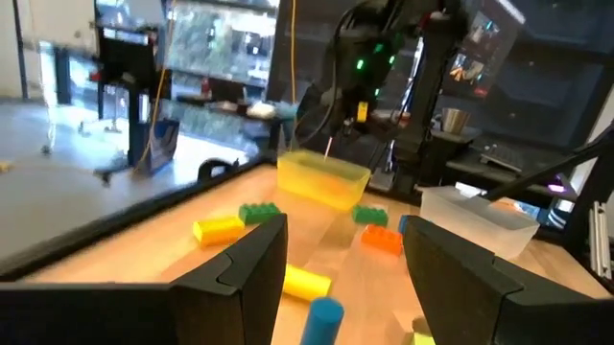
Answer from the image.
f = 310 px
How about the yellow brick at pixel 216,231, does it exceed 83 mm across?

Nope.

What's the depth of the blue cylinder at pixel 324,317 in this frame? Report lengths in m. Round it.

About 0.25 m.

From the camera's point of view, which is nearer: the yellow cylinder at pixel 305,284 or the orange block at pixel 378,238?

The yellow cylinder.

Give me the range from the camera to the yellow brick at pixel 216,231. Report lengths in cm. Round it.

About 43 cm.

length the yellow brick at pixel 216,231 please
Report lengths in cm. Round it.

About 7 cm.

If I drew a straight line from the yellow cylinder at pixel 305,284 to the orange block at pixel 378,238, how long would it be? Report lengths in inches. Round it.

About 8 in.

